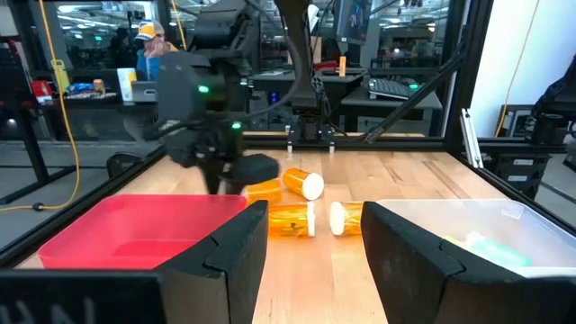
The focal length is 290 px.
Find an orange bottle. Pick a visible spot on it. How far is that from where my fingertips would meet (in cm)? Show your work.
Where the fingertips would meet: pixel (317, 215), depth ≈ 11.0 cm
Orange bottle: pixel (345, 211), depth ≈ 39.9 cm
Ahead = object depth - fingertip depth = 39.9 - 11.0 = 28.9 cm
Right of the fingertips ≈ 6.5 cm
Down from the fingertips ≈ 4.4 cm
Total distance = sqrt(ahead^2 + right^2 + down^2) = sqrt(28.9^2 + 6.5^2 + 4.4^2) = 29.9 cm
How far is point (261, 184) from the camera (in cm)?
45.4
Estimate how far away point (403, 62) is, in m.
3.47
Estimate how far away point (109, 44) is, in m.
3.24
